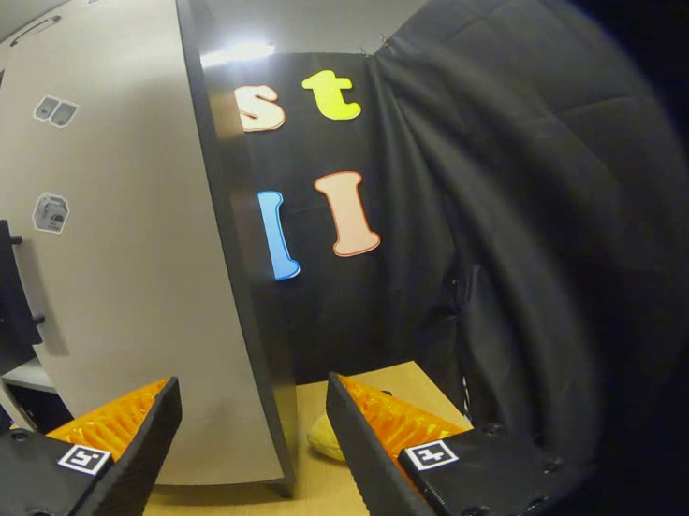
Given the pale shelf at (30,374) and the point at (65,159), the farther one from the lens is the pale shelf at (30,374).
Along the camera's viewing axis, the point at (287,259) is 89.5 cm out.
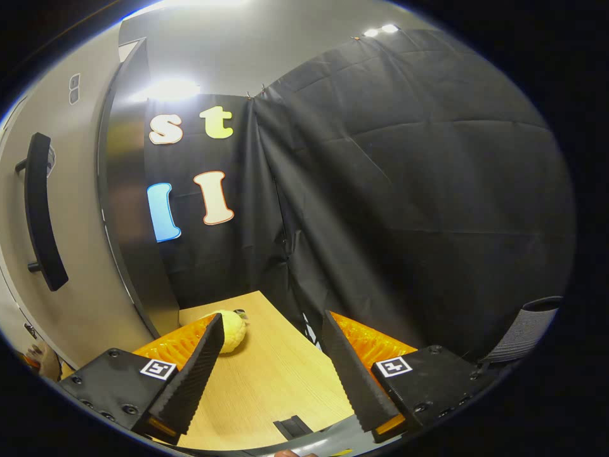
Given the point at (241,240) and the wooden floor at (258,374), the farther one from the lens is the point at (241,240).
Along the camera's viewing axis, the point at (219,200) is 98.5 cm out.
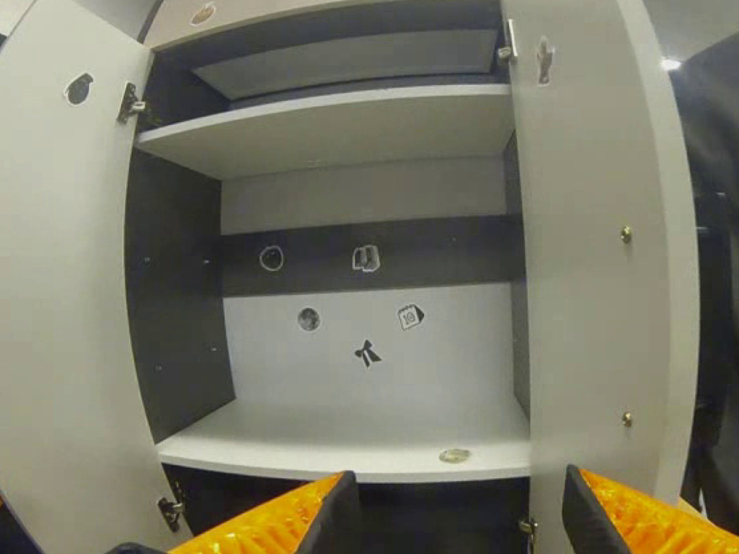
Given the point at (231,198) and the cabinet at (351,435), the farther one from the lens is the point at (231,198).
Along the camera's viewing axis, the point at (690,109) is 91.4 cm out.
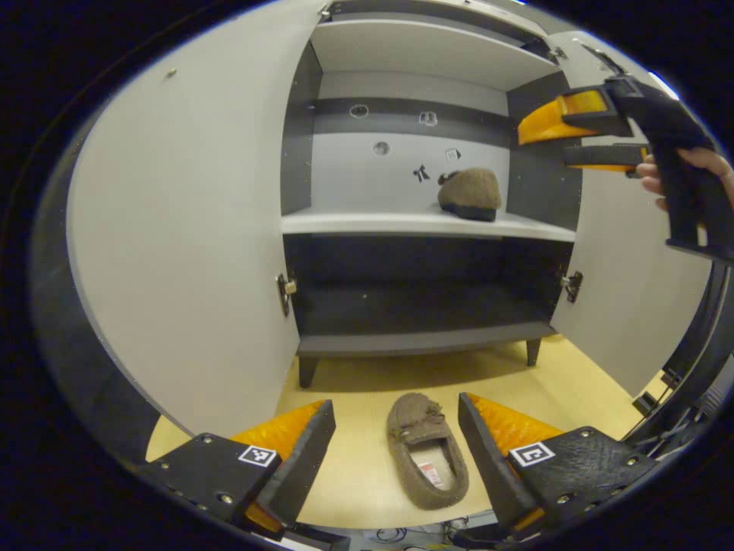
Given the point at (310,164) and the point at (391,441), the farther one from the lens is the point at (310,164).
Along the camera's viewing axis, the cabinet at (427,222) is 29.0 cm out.
